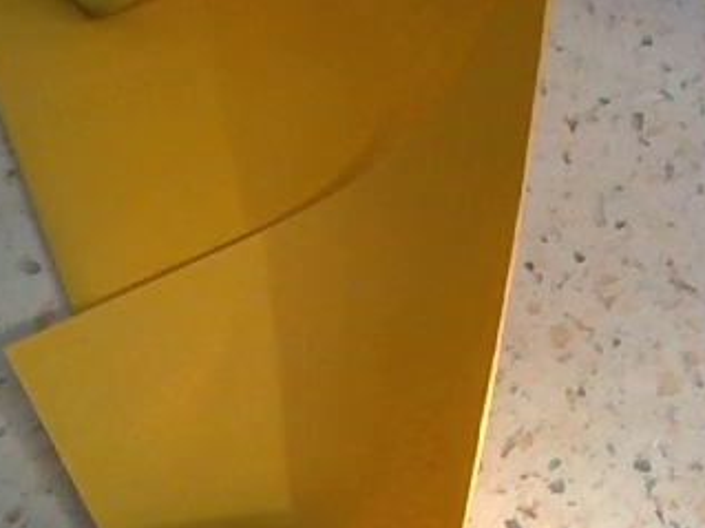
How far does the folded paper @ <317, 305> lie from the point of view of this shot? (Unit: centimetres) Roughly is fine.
12cm

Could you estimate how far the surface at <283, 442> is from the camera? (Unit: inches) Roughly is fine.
4in

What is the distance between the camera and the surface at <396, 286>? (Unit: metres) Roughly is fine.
0.12m

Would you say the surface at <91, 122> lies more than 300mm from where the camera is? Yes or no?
no

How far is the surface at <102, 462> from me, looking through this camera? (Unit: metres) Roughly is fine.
0.11m

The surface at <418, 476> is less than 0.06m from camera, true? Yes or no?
no

